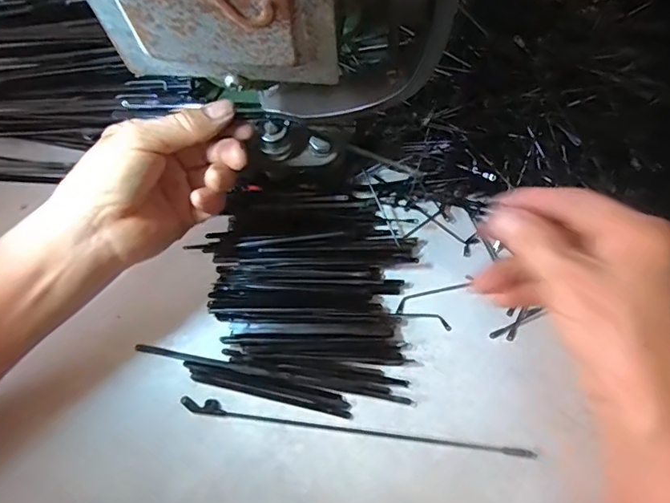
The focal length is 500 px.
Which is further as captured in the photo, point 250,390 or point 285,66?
point 250,390

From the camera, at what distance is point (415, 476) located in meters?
0.296

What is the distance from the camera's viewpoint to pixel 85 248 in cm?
25.4

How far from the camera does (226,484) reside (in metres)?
0.299

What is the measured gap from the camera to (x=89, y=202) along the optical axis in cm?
25.2

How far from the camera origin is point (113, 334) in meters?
0.333

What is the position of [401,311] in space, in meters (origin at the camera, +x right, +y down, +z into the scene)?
(0.044, 0.039, 0.327)

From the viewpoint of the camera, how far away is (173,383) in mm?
319

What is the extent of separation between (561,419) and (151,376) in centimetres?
24.9

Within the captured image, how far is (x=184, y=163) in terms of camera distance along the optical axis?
0.293 metres

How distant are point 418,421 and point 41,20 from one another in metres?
0.379

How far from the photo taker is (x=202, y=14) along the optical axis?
0.567ft

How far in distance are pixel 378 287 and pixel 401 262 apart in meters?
0.023

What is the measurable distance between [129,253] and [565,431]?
26.5 centimetres

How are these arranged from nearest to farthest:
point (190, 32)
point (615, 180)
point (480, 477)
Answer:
point (190, 32) → point (480, 477) → point (615, 180)

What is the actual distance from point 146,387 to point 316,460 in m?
0.114

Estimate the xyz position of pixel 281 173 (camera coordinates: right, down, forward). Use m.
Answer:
(-0.037, -0.055, 0.351)

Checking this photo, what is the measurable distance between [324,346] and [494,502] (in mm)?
131

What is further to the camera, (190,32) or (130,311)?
(130,311)

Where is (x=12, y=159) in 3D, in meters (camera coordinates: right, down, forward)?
(-0.234, -0.067, 0.371)

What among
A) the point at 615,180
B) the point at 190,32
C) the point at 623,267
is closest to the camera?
the point at 190,32

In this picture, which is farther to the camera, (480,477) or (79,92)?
(79,92)

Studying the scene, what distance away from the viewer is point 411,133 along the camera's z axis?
34.6 cm
